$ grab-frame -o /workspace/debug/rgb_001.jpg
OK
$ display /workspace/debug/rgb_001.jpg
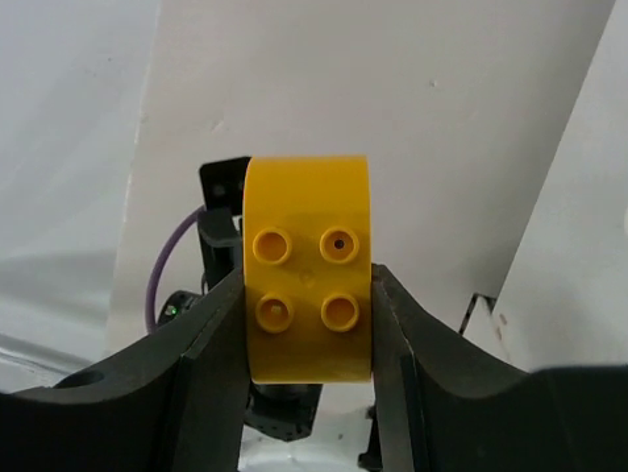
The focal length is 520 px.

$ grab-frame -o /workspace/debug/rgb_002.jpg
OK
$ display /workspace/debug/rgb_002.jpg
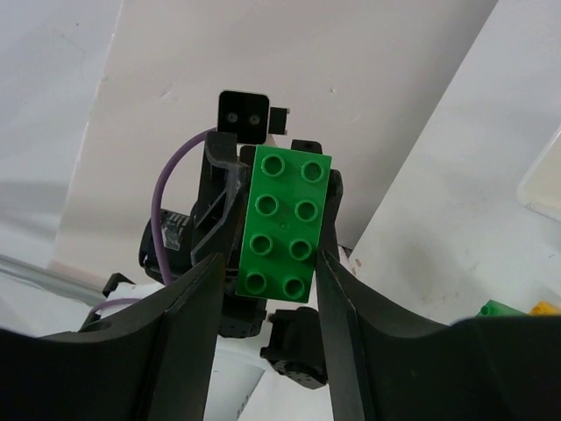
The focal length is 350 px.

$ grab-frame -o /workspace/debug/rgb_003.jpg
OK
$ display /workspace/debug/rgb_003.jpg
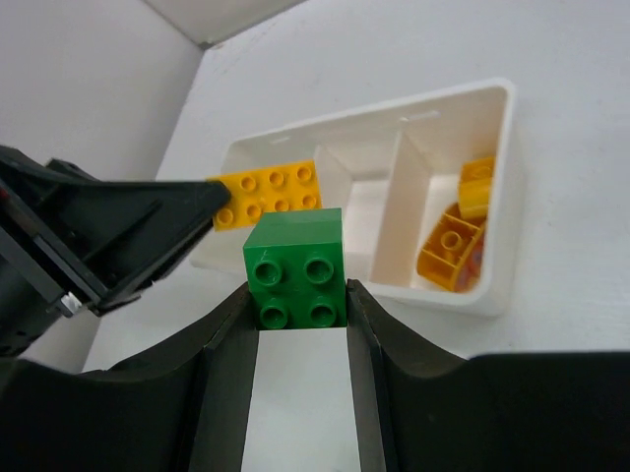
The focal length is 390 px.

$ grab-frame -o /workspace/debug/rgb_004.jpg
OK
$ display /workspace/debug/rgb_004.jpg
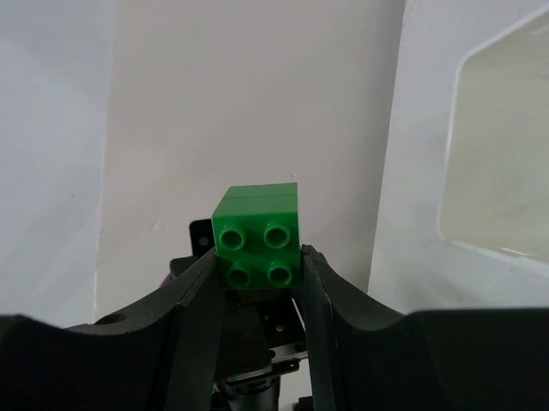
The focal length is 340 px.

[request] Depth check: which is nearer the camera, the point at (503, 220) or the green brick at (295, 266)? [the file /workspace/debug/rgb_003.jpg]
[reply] The green brick at (295, 266).
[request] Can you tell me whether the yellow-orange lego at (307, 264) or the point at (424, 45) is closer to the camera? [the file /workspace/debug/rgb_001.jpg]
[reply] The yellow-orange lego at (307, 264).
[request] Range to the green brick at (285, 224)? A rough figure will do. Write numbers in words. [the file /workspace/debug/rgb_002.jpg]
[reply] Six inches.
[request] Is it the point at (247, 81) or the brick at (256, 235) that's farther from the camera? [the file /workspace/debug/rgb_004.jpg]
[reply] The point at (247, 81).
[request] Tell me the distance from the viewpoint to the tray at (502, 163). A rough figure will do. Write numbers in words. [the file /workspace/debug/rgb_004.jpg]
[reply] Ten inches.
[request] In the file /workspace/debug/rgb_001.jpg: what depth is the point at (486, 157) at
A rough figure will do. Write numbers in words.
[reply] Twenty-eight inches.
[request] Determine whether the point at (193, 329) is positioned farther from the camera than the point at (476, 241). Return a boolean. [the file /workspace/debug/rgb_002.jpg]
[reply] False
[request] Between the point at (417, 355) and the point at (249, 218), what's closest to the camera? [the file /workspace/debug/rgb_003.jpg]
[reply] The point at (417, 355).
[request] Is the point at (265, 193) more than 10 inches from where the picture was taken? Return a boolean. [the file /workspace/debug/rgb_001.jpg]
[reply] False
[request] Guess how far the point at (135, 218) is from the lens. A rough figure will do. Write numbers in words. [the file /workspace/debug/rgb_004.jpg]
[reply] Twenty-seven inches.
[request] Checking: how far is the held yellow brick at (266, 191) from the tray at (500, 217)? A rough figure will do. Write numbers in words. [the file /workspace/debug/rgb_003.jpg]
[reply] Five inches.
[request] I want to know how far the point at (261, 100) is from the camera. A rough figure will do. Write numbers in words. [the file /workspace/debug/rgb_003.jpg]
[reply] Twenty-three inches.
